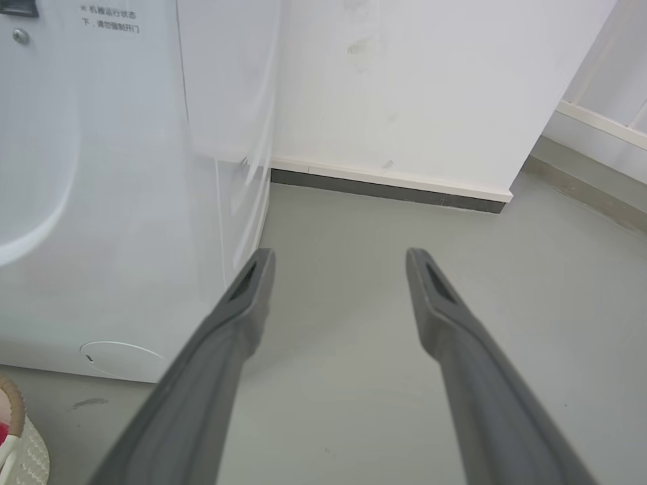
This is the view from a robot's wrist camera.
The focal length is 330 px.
<question>When you look at this photo, can you tell me which of the two, the spot at (600, 156) or the spot at (26, 195), is positioned farther away from the camera that took it?</question>
<answer>spot at (600, 156)</answer>
<question>Depth estimate for the spot at (362, 320), please. (Unit: inches)</question>
<answer>24.6</answer>
<question>the depth at the spot at (633, 67)? (Unit: inches)</question>
<answer>40.3</answer>
